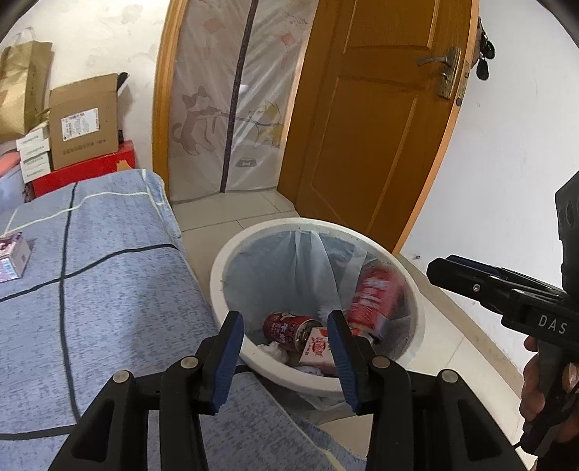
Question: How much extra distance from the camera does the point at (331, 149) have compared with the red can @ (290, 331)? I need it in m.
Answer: roughly 0.769 m

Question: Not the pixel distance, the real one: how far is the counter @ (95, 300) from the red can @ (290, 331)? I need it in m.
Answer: roughly 0.230 m

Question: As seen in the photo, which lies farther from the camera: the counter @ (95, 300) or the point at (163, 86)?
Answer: the point at (163, 86)

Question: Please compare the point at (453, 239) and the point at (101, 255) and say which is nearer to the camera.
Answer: the point at (101, 255)

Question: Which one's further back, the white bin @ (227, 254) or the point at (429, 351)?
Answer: the point at (429, 351)

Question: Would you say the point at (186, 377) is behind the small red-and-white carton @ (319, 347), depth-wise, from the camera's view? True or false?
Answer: false

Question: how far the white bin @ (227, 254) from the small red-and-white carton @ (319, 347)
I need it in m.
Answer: roughly 0.148 m

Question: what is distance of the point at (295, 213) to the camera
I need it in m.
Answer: roughly 1.426 m

